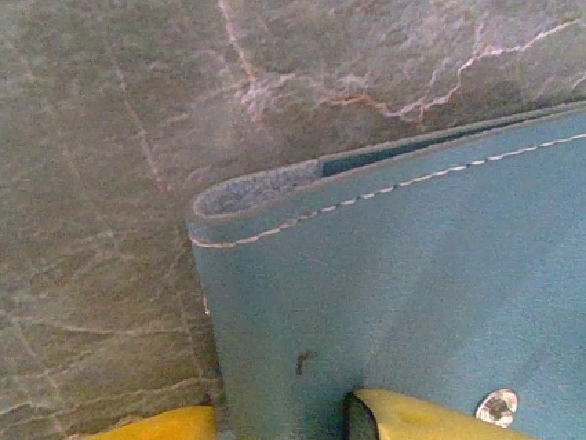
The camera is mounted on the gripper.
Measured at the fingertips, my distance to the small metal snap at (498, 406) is 3.9 centimetres.
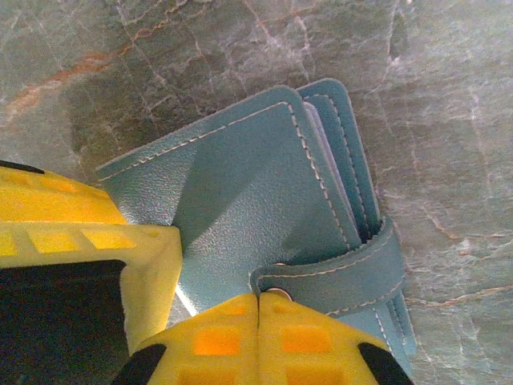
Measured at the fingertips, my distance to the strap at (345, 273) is 2.7 centimetres.
